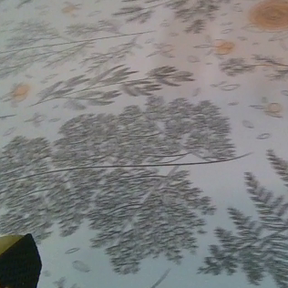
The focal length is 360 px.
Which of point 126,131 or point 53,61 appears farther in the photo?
point 53,61

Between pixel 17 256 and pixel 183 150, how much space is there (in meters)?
0.119

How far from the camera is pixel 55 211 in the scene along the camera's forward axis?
197 mm

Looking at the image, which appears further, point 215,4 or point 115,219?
point 215,4

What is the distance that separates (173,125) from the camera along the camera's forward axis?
0.689 feet

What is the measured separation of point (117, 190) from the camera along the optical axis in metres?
0.194

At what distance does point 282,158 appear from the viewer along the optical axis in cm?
17.8

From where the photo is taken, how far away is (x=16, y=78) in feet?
0.903

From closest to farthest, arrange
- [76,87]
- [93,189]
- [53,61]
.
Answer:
[93,189], [76,87], [53,61]

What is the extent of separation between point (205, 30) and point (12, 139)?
151 mm

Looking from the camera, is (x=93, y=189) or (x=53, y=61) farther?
(x=53, y=61)

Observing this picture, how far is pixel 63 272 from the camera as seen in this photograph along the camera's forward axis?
0.577 ft

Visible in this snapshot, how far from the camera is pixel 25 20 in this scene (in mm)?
325

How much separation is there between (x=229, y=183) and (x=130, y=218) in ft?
0.171

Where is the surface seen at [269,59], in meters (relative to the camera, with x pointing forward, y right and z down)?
(0.222, 0.082, -0.056)

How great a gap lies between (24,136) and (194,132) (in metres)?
0.108

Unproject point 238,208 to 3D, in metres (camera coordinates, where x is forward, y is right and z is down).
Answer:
(0.169, 0.046, 0.031)

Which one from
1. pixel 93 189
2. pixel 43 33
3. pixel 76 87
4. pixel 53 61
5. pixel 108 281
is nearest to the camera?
pixel 108 281

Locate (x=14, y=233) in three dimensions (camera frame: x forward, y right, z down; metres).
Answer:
(0.196, -0.064, 0.045)

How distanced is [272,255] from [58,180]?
0.396 feet

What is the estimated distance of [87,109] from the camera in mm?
237

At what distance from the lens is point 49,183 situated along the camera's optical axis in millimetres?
209

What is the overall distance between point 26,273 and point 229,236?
0.095m
